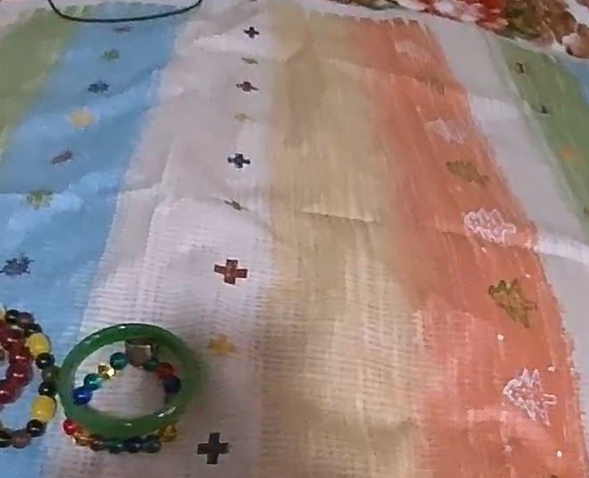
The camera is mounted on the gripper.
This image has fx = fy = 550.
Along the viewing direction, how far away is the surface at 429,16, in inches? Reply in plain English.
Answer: The estimated depth of the surface at 429,16 from the camera is 26.7 in.
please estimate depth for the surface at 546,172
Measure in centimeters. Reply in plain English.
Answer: The distance from the camera to the surface at 546,172 is 47.3 cm.
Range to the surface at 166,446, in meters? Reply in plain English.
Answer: The z-distance from the camera to the surface at 166,446 is 0.244 m.
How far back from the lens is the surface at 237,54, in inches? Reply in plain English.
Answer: The surface at 237,54 has a depth from the camera of 21.0 in.
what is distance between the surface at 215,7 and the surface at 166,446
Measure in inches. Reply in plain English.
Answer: Taking depth into account, the surface at 215,7 and the surface at 166,446 are 21.3 in apart.
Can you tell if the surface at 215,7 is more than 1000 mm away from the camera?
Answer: No
